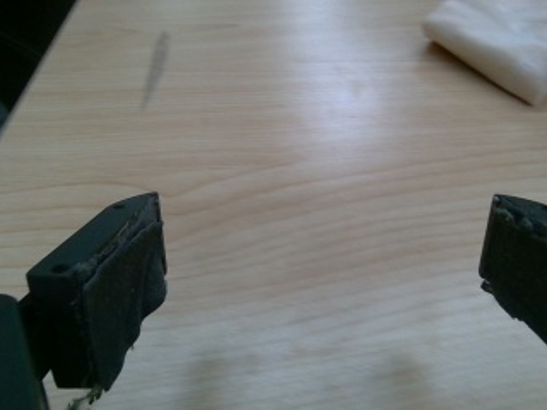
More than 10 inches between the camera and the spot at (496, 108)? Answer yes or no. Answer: no
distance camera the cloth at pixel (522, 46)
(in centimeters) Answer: about 19.5 centimeters
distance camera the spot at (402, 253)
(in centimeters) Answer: about 14.3 centimeters
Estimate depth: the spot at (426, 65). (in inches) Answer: about 9.0 inches
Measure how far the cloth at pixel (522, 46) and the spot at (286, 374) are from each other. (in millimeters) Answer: about 206 millimeters
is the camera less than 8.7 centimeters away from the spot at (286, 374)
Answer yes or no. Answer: no
